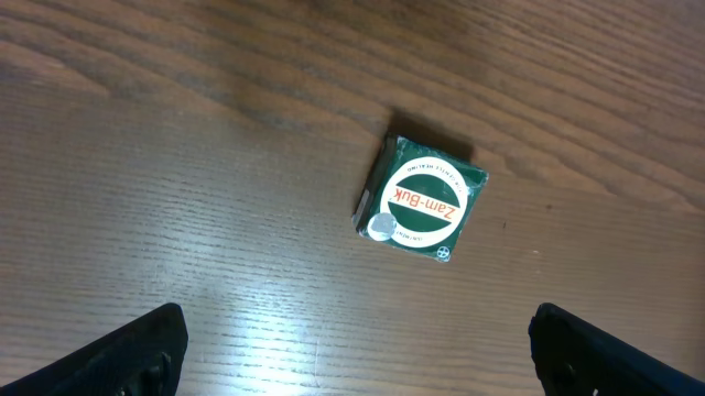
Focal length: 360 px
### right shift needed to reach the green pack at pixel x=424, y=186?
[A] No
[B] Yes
[B] Yes

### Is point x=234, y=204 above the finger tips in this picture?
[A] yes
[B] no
[A] yes

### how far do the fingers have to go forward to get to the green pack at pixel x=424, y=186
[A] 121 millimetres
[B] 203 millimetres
[A] 121 millimetres

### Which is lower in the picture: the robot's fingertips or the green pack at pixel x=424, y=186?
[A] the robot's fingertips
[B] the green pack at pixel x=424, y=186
[A] the robot's fingertips

